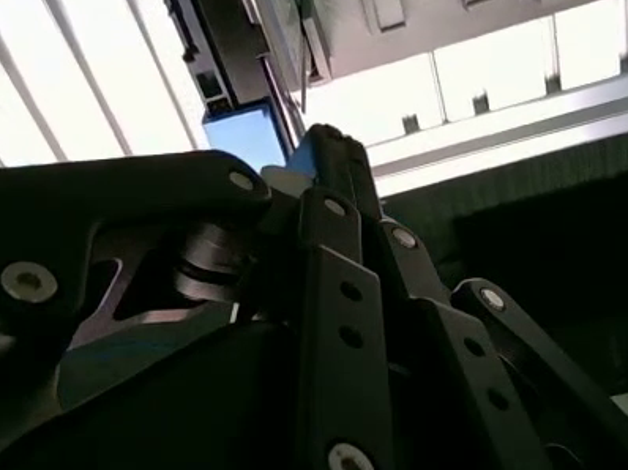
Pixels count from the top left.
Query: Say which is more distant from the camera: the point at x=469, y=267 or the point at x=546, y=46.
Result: the point at x=469, y=267
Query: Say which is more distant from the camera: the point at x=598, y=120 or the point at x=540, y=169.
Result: the point at x=540, y=169
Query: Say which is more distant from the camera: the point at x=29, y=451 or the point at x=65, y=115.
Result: the point at x=65, y=115
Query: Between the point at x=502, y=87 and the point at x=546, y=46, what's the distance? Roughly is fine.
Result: approximately 3 centimeters
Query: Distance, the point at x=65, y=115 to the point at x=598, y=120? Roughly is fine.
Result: approximately 30 centimeters
